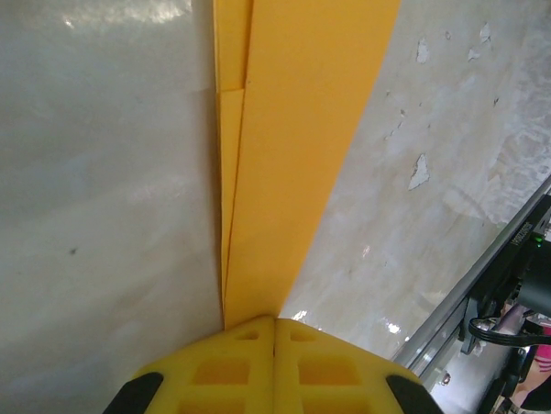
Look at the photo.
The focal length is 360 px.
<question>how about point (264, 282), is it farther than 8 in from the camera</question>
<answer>no</answer>
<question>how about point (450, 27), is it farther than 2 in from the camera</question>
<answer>yes</answer>
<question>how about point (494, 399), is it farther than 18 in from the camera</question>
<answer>yes</answer>
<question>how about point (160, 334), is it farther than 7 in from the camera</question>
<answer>no</answer>
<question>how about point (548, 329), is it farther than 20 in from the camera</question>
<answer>no</answer>
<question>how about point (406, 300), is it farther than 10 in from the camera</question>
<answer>no</answer>
